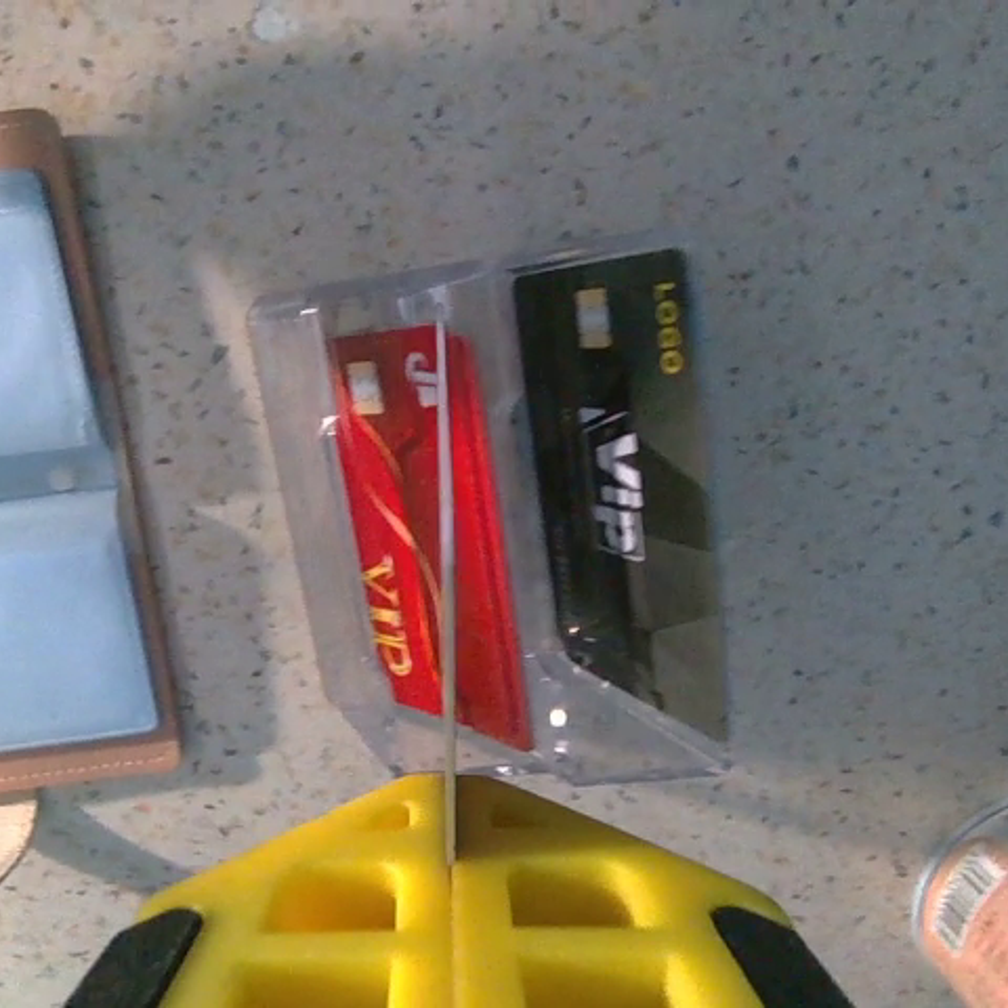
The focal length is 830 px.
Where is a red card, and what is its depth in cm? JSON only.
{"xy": [383, 368], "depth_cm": 16.4}
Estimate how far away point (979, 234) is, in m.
0.200
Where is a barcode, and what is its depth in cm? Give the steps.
Location: (975, 876)
Edges: (940, 938), (988, 856)
Size in the image = √((988 - 940)² + (938 - 856)²) = 95 px
True size ≈ 2.8 cm
Distance from the camera = focal length · true size / size in the image = 830 · 2.8 / 95 = 24.5 cm
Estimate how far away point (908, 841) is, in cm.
24.2
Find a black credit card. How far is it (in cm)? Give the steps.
Location: (607, 326)
Edges: (599, 262), (653, 704)
Size in the image = √((653 - 599)² + (704 - 262)²) = 445 px
True size ≈ 8.9 cm
Distance from the camera = focal length · true size / size in the image = 830 · 8.9 / 445 = 16.6 cm
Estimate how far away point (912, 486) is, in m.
0.215
